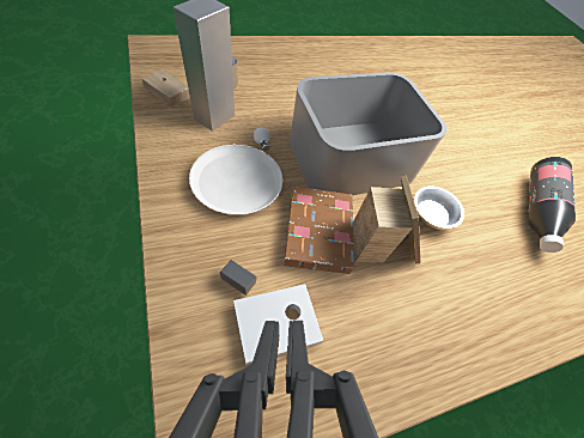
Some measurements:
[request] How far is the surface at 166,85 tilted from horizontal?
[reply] 2 deg
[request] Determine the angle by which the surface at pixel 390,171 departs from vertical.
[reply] 0 deg
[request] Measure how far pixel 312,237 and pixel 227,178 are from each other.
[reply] 179 mm
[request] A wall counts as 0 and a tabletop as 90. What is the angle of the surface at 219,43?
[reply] 0 deg
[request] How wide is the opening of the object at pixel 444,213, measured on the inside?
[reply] 78 mm
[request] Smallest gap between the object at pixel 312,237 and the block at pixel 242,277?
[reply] 47 mm
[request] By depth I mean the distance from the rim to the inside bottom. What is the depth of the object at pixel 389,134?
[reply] 103 mm
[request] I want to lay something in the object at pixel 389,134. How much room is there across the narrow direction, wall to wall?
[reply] 156 mm
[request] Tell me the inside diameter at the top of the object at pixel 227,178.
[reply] 145 mm
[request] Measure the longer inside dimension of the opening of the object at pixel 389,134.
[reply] 203 mm
